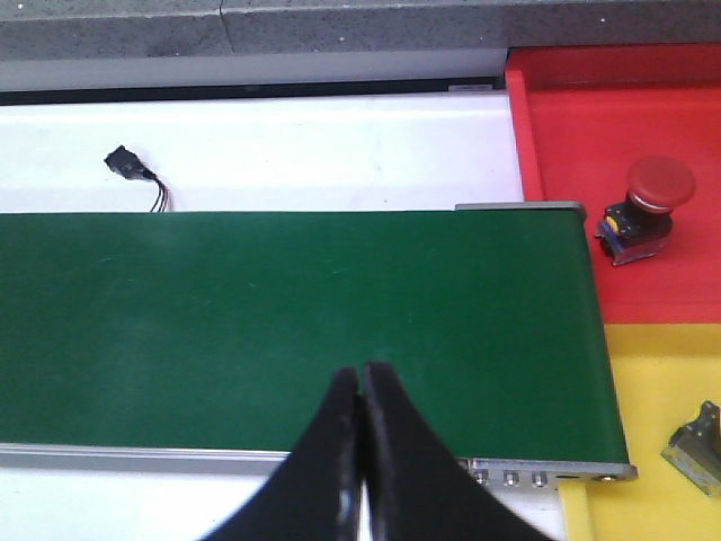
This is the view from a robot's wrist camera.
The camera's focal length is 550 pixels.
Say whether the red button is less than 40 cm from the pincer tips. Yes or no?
yes
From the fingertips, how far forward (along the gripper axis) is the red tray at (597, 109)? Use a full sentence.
In the pointing direction, the distance still to close between the jaws and the red tray is 36.6 cm.
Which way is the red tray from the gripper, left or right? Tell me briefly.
Measured against the claw, the red tray lies right.
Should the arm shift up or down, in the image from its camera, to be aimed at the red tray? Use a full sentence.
As shown by the wrist cam, the gripper reaches the red tray in aim by moving up.
